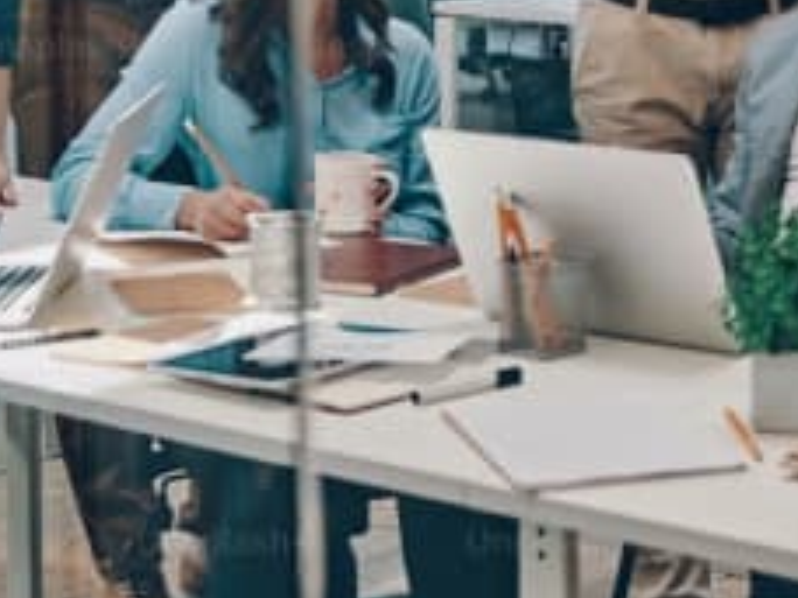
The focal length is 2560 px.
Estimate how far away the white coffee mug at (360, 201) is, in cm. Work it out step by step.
Edge pixels: (354, 152), (354, 237)
Actual size across the line of sight: about 8.4 cm
Apparent size = 237 - 152 = 85 px
Distance from the camera = focal length * actual size / apparent size = 2560 * 8.4 / 85 = 253.0 cm
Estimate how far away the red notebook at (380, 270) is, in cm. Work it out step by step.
Edge pixels: (319, 258), (455, 270)
Actual size across the line of sight: about 13.9 cm
Apparent size = sqrt((455 - 319)^2 + (270 - 258)^2) = 137 px
Distance from the camera = focal length * actual size / apparent size = 2560 * 13.9 / 137 = 259.7 cm
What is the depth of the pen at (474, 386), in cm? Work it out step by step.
Edge pixels: (412, 394), (524, 371)
Actual size across the line of sight: about 10.1 cm
Apparent size = sqrt((524 - 412)^2 + (394 - 371)^2) = 114 px
Distance from the camera = focal length * actual size / apparent size = 2560 * 10.1 / 114 = 226.8 cm
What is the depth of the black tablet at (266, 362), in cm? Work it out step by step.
Edge pixels: (159, 368), (353, 342)
Actual size across the line of sight: about 15.8 cm
Apparent size = sqrt((353 - 159)^2 + (368 - 342)^2) = 196 px
Distance from the camera = focal length * actual size / apparent size = 2560 * 15.8 / 196 = 206.4 cm
